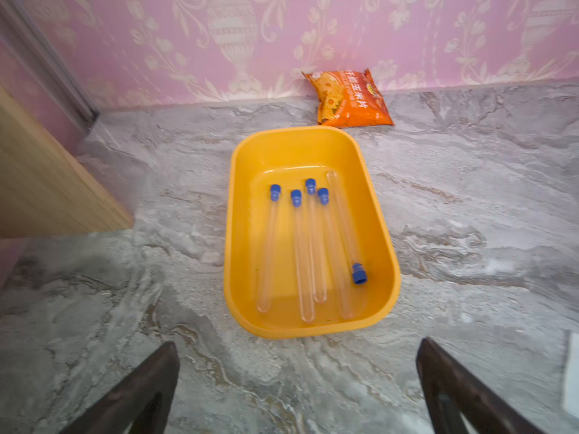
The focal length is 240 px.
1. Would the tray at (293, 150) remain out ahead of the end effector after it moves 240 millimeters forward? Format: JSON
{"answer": true}
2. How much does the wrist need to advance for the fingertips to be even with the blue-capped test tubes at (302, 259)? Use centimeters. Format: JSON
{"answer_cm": 18.4}
